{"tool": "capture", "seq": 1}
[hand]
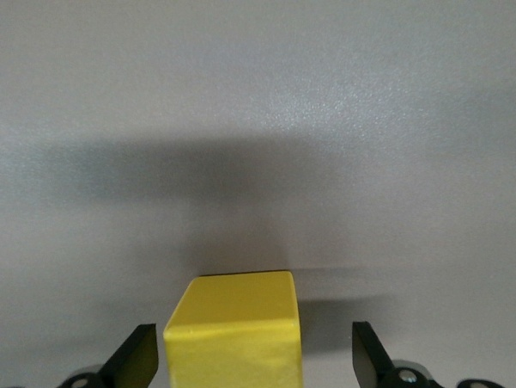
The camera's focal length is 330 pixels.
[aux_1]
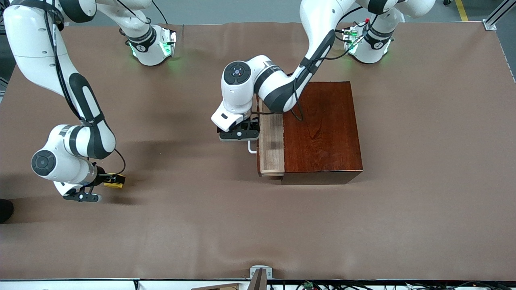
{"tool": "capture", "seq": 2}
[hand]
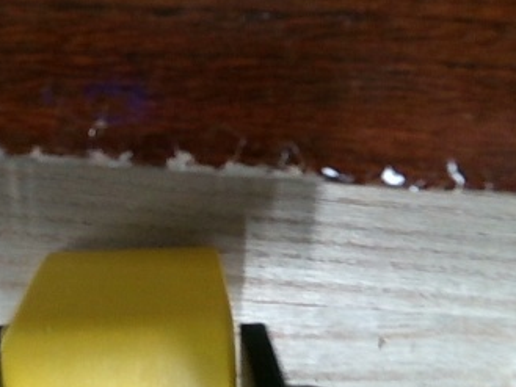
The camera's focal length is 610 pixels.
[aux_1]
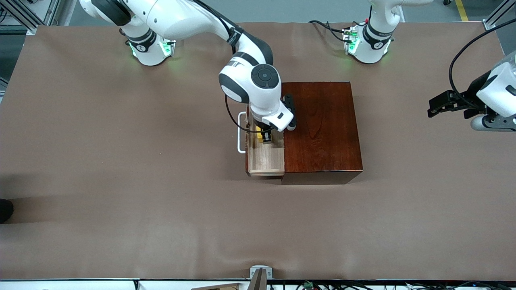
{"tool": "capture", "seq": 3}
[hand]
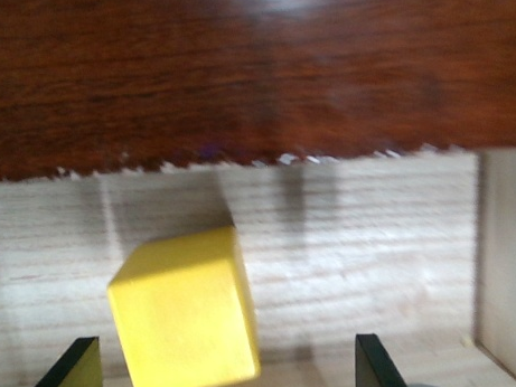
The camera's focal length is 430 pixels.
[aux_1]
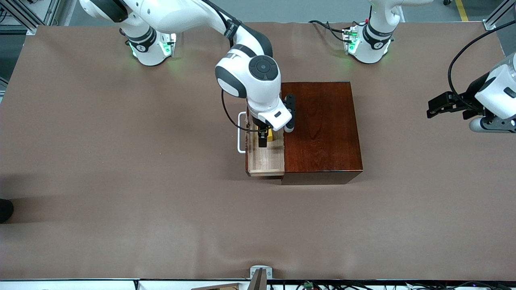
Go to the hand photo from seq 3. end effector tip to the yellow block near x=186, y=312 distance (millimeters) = 20
